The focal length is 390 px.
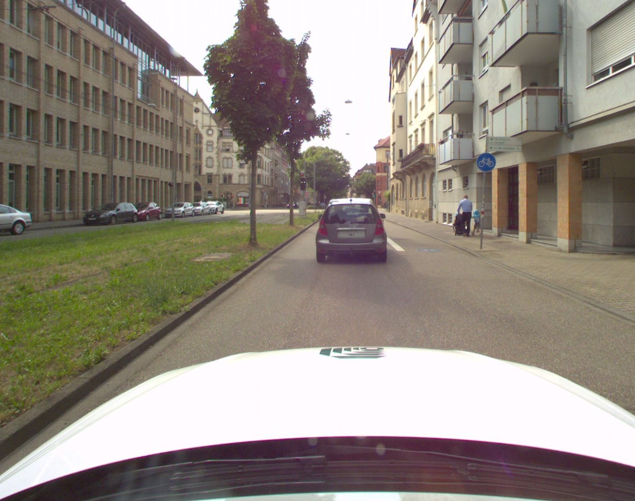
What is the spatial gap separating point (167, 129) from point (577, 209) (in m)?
42.9

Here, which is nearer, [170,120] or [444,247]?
[444,247]

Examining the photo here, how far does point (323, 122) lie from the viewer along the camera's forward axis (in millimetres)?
19718

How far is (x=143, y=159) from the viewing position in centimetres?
3936

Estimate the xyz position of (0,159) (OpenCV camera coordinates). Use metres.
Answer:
(-18.05, -5.26, 23.44)

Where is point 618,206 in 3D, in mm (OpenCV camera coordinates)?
(8616, -1222, 10490)

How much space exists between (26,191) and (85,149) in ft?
20.3

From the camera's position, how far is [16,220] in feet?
62.8

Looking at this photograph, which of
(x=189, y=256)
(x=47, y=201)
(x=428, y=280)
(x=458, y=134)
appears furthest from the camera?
(x=47, y=201)

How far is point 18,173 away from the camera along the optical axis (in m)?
24.9

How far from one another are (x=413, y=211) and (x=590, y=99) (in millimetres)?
25826

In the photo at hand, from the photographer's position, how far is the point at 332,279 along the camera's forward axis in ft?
25.6

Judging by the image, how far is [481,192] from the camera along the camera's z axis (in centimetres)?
1811

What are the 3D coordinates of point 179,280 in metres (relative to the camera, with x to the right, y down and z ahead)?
(-2.51, 0.50, 7.59)

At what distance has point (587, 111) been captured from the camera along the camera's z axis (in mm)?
9363

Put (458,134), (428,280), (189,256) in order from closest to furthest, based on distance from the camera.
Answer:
(428,280), (189,256), (458,134)

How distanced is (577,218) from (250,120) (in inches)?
415

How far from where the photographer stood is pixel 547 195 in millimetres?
14060

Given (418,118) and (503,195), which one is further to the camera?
(418,118)

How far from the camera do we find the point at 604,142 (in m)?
8.81

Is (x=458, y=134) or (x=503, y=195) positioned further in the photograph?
(x=458, y=134)

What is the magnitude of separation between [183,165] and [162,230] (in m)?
30.8

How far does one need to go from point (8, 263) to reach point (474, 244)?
1297cm
